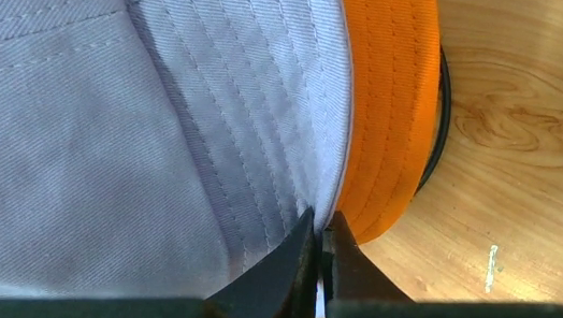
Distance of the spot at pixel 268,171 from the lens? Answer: 14.7 cm, roughly.
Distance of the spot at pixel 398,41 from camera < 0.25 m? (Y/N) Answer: Y
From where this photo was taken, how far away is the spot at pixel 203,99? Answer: It's 14.1 cm away.
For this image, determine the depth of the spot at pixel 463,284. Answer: It's roughly 24.0 cm from the lens.
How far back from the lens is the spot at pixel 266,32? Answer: It's about 13.5 cm away.
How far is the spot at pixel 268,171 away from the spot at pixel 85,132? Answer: approx 5.2 cm
